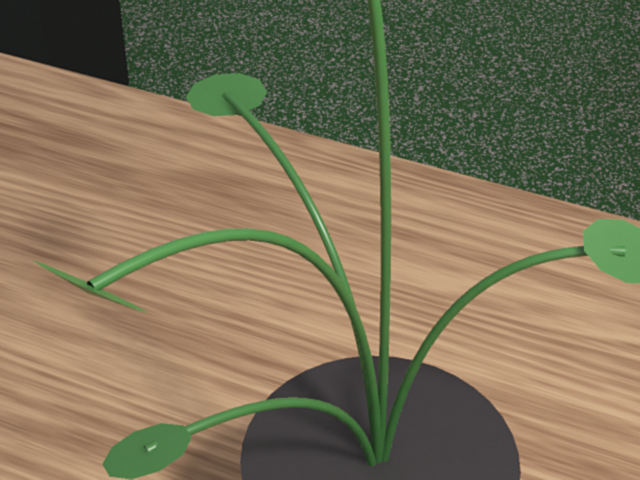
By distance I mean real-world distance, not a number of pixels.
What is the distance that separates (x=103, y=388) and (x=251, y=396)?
8.8cm

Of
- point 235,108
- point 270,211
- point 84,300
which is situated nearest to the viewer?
point 235,108

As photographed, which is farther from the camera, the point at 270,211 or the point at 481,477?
the point at 270,211

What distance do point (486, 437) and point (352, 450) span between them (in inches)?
2.41

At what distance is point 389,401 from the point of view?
55.6cm

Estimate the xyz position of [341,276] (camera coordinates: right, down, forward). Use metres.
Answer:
(0.009, 0.015, 0.493)

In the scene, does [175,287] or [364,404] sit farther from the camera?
[175,287]

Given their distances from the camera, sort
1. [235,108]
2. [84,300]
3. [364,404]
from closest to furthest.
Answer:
[235,108], [364,404], [84,300]

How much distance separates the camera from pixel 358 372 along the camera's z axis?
1.869 feet

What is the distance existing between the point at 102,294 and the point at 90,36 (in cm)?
159.6

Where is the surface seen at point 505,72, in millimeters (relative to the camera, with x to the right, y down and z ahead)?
(319, -288, 2059)

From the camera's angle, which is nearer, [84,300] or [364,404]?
[364,404]

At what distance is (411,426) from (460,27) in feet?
5.592

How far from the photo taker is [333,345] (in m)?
0.737

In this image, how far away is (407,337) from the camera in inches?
29.22

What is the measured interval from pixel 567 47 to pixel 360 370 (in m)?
1.656

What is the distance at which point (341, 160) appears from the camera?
0.877 m

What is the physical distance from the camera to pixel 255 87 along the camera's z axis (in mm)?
522

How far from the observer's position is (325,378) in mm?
567

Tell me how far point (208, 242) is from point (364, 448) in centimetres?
18.5

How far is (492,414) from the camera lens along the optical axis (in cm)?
55.0

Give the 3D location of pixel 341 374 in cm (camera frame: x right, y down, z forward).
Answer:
(1.0, 6.4, 56.8)

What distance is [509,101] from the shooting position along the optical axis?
1994 millimetres
